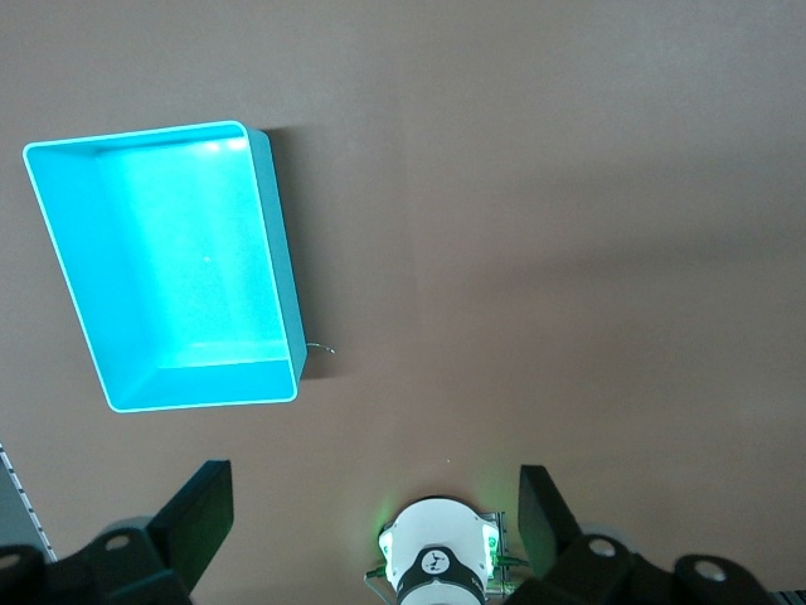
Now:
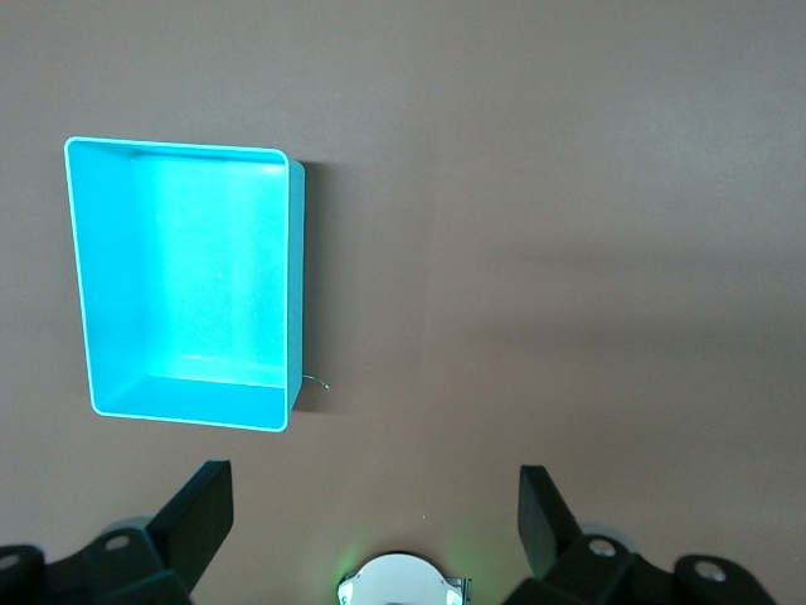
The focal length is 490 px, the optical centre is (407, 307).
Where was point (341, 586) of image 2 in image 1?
[381, 537]
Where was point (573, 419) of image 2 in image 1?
[579, 342]
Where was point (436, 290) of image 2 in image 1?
[422, 237]
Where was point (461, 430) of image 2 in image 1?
[470, 371]
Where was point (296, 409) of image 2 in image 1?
[305, 377]
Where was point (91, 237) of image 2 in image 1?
[71, 243]
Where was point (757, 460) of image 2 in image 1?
[768, 353]
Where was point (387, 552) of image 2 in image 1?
[419, 499]
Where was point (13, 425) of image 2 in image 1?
[43, 436]
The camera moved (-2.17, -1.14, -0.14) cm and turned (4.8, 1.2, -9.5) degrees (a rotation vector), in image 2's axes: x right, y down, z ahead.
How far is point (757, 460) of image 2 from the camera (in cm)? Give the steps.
Match in image 1: (768, 353)
Lens distortion: small
With the camera's turn undone = (768, 353) rotated by (-4.8, -1.2, 9.5) degrees = (742, 452)
Shift in x = 742 − 757 = -15 px
Pixels from centre = 742 − 407 = 335 px
Depth = (focal length × move right − pixels from centre × move ahead) / shift = (490 × (-2.17) − 335 × (-0.14)) / (-15) = (-1063.3 − (-46.9)) / (-15) = -1016.4 / (-15) = 67.8 cm
